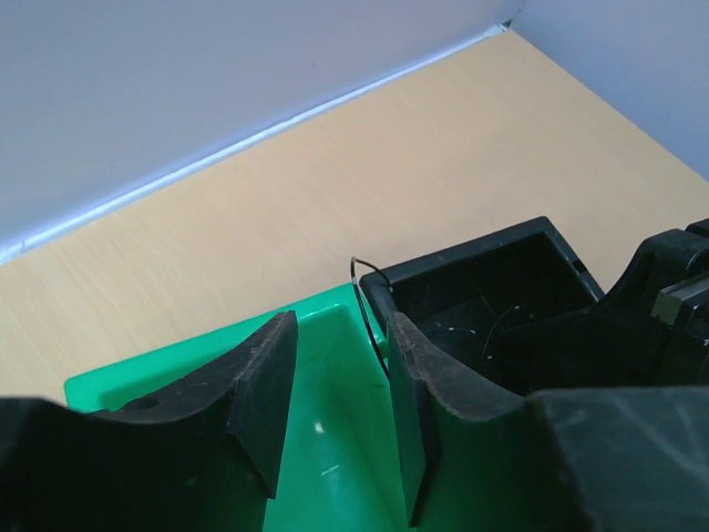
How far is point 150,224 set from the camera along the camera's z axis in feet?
0.92

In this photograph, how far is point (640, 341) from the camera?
142mm

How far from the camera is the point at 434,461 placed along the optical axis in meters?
0.06

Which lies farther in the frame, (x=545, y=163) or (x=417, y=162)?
(x=545, y=163)

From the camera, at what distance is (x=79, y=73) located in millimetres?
211

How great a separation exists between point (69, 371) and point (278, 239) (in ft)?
0.46

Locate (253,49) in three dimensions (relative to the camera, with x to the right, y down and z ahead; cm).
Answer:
(-6.6, -14.1, 27.3)

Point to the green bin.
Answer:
(166,377)

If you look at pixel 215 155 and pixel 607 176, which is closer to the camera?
pixel 215 155

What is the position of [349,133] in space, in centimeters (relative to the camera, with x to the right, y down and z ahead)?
(-0.7, -11.3, 35.2)

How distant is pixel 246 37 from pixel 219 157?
0.09m

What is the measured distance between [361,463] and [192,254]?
0.534 ft

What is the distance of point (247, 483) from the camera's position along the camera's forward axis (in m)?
0.08

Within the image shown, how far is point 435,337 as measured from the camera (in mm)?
276

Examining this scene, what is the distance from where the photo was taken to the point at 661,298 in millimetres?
132

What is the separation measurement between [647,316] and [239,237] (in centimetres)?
22.9

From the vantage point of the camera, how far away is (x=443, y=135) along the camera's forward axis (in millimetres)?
372

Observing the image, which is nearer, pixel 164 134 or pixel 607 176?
pixel 164 134
